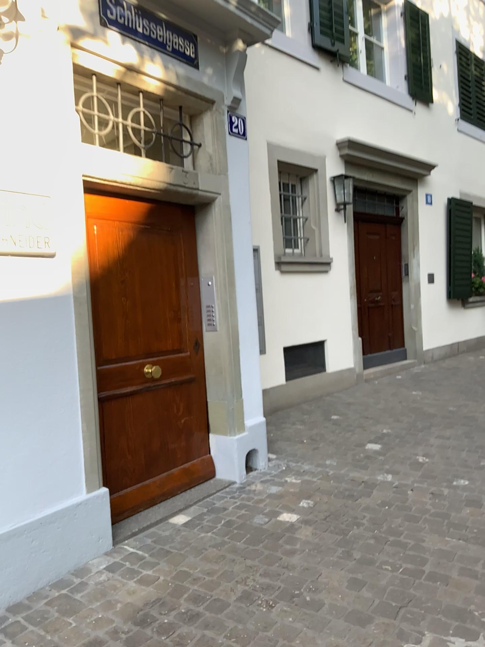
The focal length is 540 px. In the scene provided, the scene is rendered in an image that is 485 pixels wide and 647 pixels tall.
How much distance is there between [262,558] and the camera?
244 centimetres

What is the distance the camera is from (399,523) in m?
2.69

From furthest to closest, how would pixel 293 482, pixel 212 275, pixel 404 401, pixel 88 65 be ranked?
pixel 404 401
pixel 212 275
pixel 293 482
pixel 88 65

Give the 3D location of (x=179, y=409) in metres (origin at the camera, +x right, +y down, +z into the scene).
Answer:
(-0.39, 0.59, 3.42)

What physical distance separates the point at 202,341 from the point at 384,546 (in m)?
1.66

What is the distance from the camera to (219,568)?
2.37 metres

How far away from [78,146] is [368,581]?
93.4 inches

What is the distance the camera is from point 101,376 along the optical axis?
2.98 metres

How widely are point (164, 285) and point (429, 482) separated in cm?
197

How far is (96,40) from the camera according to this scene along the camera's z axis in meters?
2.71

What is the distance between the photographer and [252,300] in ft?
12.6

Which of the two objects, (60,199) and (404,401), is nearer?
(60,199)

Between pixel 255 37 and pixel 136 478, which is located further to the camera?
pixel 255 37

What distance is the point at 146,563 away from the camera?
2455 mm

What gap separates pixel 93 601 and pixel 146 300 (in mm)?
1629

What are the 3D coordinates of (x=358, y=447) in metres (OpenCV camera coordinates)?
(0.83, 0.93, 3.82)

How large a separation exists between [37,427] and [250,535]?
45.0 inches

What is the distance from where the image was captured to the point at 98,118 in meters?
3.61

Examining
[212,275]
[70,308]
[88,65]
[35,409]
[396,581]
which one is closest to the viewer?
[396,581]

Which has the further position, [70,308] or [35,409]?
[70,308]

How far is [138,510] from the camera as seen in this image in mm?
2984

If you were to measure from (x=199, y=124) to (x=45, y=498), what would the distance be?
2.41 metres

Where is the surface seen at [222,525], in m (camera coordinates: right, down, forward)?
(-0.10, 1.08, 2.78)
